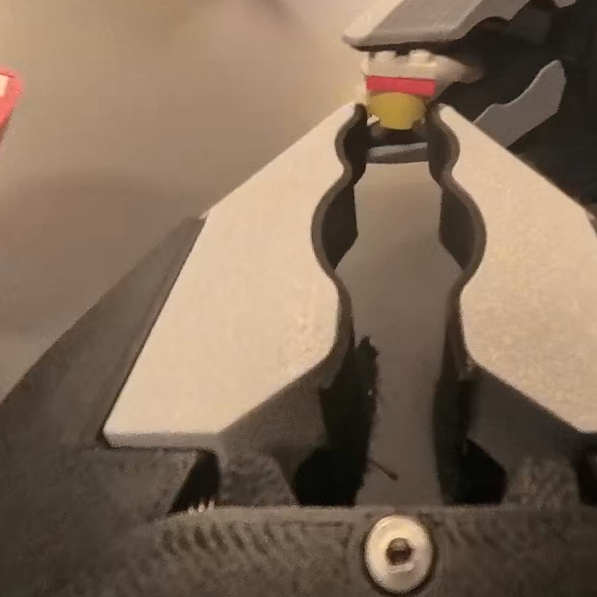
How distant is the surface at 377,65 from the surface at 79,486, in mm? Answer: 93 millimeters
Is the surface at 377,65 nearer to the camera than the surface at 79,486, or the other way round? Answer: the surface at 79,486
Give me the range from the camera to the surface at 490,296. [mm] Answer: 79 millimeters
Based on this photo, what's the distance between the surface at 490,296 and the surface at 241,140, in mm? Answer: 259 millimeters
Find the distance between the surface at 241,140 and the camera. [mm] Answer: 315 millimeters
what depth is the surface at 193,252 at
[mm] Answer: 93 millimeters
